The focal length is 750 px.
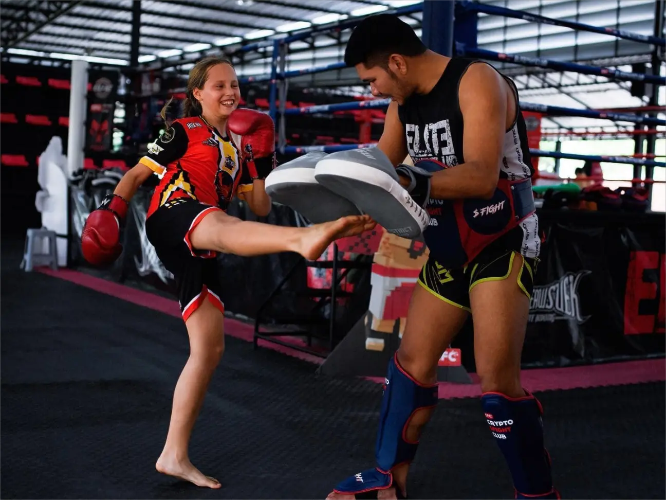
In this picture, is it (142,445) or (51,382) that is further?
(51,382)

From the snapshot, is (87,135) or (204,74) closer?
(204,74)

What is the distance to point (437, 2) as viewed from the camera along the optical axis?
3414 millimetres

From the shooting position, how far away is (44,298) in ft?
19.4

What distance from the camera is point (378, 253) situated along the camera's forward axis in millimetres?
3695

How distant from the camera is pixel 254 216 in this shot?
16.4 feet

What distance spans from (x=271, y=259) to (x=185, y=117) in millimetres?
2528

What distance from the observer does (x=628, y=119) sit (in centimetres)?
432

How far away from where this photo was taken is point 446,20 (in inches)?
134

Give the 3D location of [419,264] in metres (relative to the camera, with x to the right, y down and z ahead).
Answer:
(0.43, 0.07, 3.69)

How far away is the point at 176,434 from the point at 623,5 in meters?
15.7

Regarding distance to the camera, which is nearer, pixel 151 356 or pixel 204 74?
pixel 204 74

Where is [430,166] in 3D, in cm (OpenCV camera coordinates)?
(23, -19, 172)

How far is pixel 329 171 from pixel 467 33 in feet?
8.15

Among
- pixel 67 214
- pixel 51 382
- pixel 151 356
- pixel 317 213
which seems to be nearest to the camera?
pixel 317 213

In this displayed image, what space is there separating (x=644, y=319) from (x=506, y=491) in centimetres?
267

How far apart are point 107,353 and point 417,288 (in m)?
2.54

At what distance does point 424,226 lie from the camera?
1455mm

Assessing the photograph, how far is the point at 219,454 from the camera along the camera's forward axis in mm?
2479

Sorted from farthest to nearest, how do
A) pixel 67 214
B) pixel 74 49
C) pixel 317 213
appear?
1. pixel 74 49
2. pixel 67 214
3. pixel 317 213

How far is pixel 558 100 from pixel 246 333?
60.0 ft

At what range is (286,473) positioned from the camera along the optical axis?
232 centimetres

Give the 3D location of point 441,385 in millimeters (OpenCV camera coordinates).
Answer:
(525, 658, 3621)
